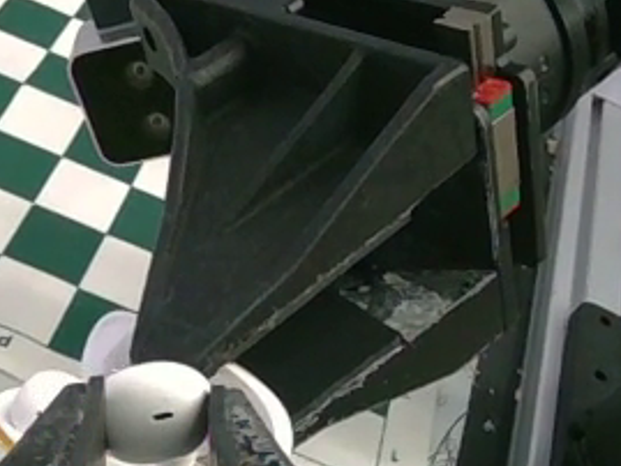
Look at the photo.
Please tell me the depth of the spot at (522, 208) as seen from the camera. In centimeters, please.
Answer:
Approximately 22.1 cm.
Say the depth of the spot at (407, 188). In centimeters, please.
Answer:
Approximately 18.9 cm.
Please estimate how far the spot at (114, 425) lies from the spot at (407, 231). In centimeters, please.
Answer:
Approximately 9.3 cm.
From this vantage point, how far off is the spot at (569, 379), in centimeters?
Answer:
Approximately 49.7 cm.
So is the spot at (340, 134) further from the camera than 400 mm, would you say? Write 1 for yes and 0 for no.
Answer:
0
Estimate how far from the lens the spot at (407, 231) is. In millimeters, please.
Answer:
Approximately 220 mm.
